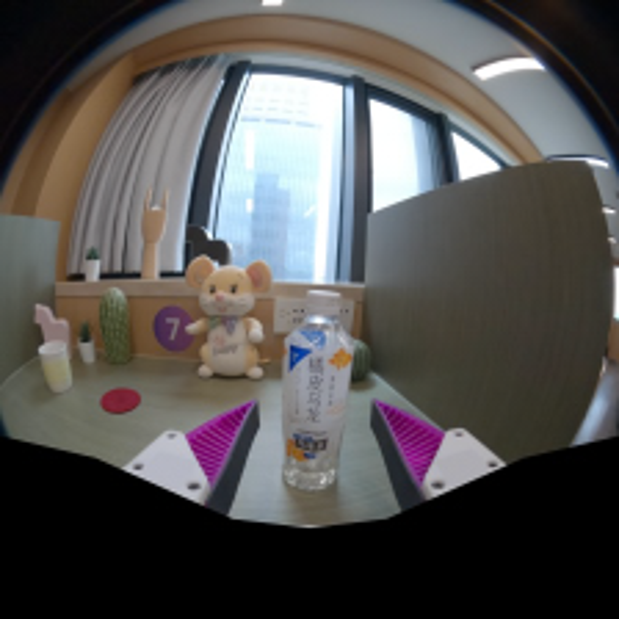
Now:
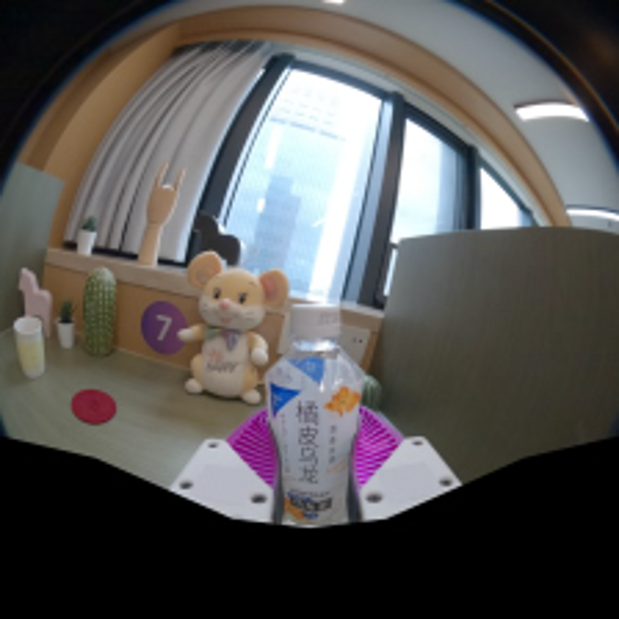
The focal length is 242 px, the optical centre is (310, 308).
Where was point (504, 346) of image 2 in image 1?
[461, 290]
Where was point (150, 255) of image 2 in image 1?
[152, 270]
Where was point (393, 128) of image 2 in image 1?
[357, 110]
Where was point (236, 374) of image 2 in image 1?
[238, 354]
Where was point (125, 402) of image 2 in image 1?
[148, 392]
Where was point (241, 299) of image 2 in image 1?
[233, 290]
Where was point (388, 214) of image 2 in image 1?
[366, 192]
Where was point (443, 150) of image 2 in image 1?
[413, 122]
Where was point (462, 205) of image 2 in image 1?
[440, 171]
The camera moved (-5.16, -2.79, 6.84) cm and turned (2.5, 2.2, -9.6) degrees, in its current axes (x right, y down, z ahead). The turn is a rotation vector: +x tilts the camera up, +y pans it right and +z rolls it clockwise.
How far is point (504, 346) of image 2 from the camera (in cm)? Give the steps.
Match in image 1: (461, 290)
Lens distortion: too large to triangulate
Depth ≈ 24.1 cm
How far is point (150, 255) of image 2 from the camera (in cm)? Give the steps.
Match in image 1: (152, 270)
Lens distortion: too large to triangulate
Depth ≈ 50.4 cm
